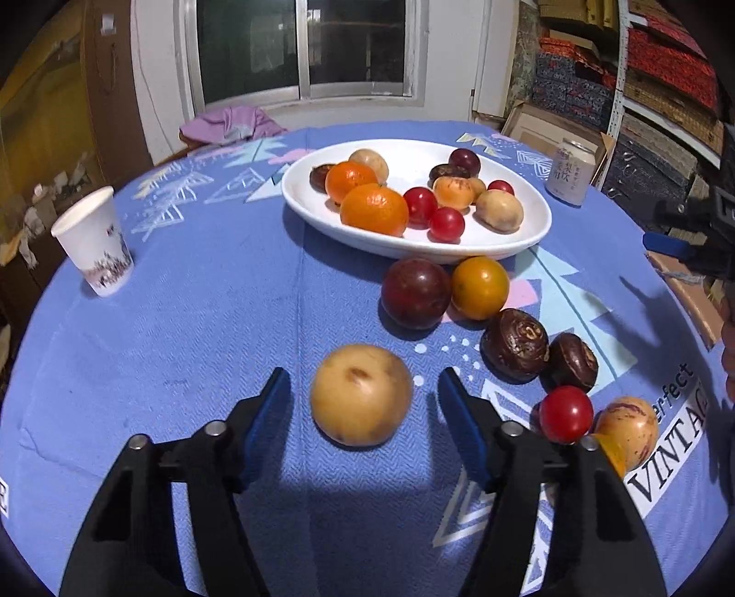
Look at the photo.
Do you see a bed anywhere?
No

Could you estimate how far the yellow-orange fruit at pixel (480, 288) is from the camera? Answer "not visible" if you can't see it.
Approx. 5.8 in

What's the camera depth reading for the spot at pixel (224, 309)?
Approx. 6.8 in

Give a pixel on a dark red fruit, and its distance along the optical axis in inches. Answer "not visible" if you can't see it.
(416, 294), 5.6 in

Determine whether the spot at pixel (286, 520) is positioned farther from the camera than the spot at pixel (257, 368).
No

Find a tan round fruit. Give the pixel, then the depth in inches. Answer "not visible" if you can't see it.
(362, 396), 3.9 in

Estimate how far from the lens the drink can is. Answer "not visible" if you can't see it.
Approx. 10.9 in

